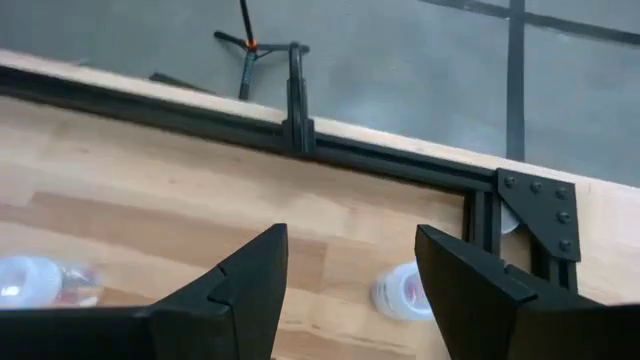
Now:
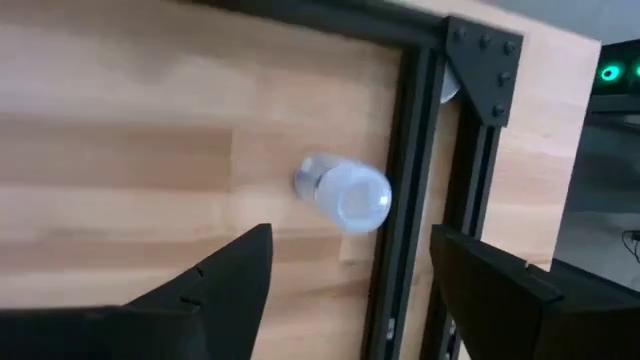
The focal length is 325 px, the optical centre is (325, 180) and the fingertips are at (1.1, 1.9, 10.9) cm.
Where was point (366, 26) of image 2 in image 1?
[430, 175]
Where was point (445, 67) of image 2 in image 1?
[501, 205]
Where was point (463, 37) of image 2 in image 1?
[512, 182]
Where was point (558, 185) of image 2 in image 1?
out of view
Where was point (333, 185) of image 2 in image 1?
[396, 276]
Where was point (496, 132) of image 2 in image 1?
[571, 267]
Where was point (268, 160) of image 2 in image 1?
[352, 271]
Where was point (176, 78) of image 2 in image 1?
[296, 205]
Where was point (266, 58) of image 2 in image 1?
[357, 197]
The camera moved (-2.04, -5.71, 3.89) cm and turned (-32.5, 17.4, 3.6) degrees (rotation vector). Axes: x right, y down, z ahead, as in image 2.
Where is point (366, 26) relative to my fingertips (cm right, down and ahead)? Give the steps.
Same point in image 1: (430, 175)
Lens distortion: small
Corrected for the turn = (430, 175) rotated by (32.5, -17.4, -3.6) degrees = (328, -34)
Parallax in y = -34 − 26 = -60 px
Pixels from centre = -34 − 180 = -214 px
Depth = (focal length × move down − pixels from centre × move ahead) / parallax = (325 × (-5.71) − (-214) × 3.89) / (-60) = (-1855.75 − (-832.46)) / (-60) = -1023.29 / (-60) = 17.1 cm
Right of the camera = (x − centre x) × depth / focal length = (366 − 325) × 17.1 / 325 = 2.2 cm
Down from the camera = (y − centre y) × depth / focal length = (26 − 180) × 17.1 / 325 = -8.1 cm
Offset = (right, down, depth) − fingertips = (2.2, -8.1, 17.1) − (1.1, 1.9, 10.9) = (1.1, -10.0, 6.2) cm
Between the fingers? no
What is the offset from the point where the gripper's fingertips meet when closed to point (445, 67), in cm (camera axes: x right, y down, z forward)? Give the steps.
Same point in image 1: (501, 205)
Lens distortion: small
Corrected for the turn = (501, 205) rotated by (32.5, -17.4, -3.6) degrees = (396, 5)
Parallax in y = 5 − 67 = -62 px
Pixels from centre = 5 − 180 = -175 px
Depth = (focal length × move down − pixels from centre × move ahead) / parallax = (325 × (-5.71) − (-175) × 3.89) / (-62) = (-1855.75 − (-680.75)) / (-62) = -1175 / (-62) = 19.0 cm
Right of the camera = (x − centre x) × depth / focal length = (445 − 325) × 19.0 / 325 = 7.0 cm
Down from the camera = (y − centre y) × depth / focal length = (67 − 180) × 19.0 / 325 = -6.6 cm
Offset = (right, down, depth) − fingertips = (7.0, -6.6, 19.0) − (1.1, 1.9, 10.9) = (5.9, -8.5, 8.1) cm
Between the fingers? no
